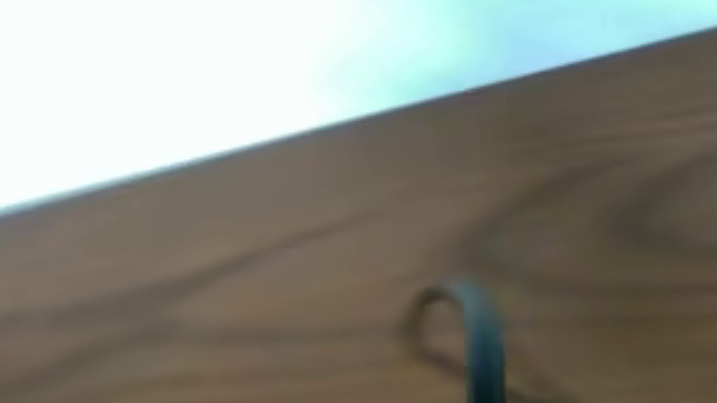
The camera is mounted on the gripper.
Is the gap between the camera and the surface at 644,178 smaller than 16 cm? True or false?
false
